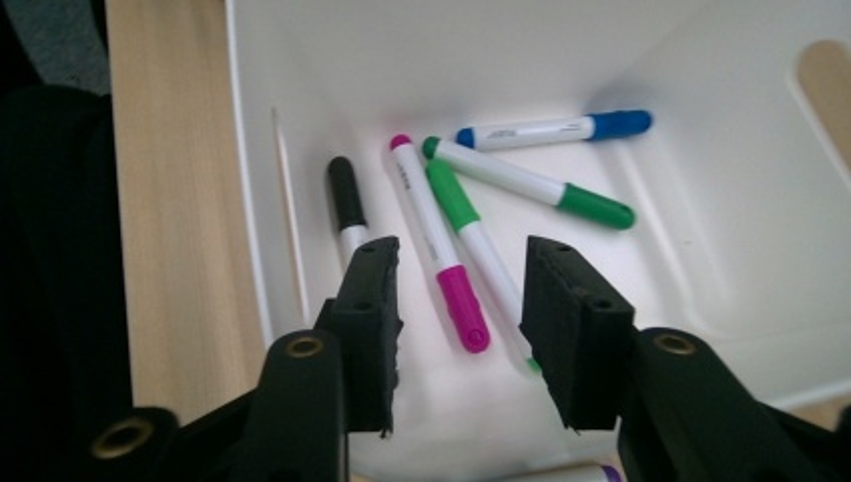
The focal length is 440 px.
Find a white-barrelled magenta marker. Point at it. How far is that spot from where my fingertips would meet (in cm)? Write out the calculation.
Where the fingertips would meet: at (459, 266), depth: about 11.2 cm
White-barrelled magenta marker: at (452, 280), depth: about 24.0 cm
Ahead = object depth - fingertip depth = 24.0 - 11.2 = 12.8 cm
Right of the fingertips: about 0.6 cm
Down from the fingertips: about 1.5 cm
Distance = sqrt(ahead^2 + right^2 + down^2) = sqrt(12.8^2 + 0.6^2 + 1.5^2) = 12.9 cm
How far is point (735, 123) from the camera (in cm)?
24.6
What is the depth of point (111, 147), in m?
0.315
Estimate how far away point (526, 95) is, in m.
0.270
